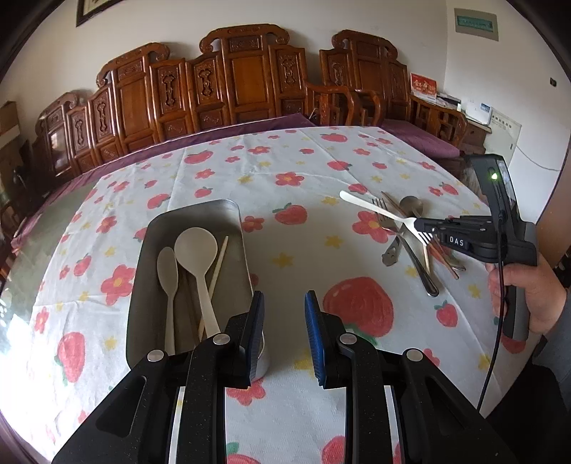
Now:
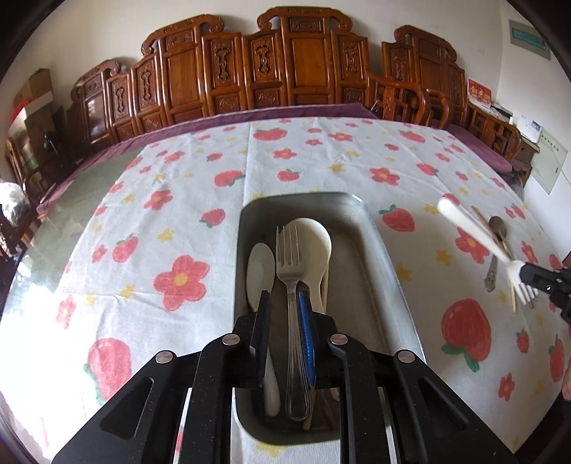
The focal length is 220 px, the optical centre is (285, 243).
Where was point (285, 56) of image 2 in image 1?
[226, 77]
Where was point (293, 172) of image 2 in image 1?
[208, 189]
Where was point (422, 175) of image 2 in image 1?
[331, 171]
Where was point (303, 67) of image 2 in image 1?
[243, 85]
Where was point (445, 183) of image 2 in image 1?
[355, 175]
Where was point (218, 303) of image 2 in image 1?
hidden
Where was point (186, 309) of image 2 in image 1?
[120, 303]
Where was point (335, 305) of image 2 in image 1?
[221, 290]
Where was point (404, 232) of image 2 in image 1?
[294, 225]
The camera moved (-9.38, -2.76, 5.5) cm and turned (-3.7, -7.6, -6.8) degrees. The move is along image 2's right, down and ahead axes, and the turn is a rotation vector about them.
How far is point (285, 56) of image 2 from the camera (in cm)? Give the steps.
Same point in image 1: (226, 77)
Lens distortion: too large to triangulate
Depth ≈ 86.1 cm
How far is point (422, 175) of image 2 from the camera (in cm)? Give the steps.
Same point in image 1: (331, 171)
Lens distortion: too large to triangulate
Depth ≈ 34.1 cm
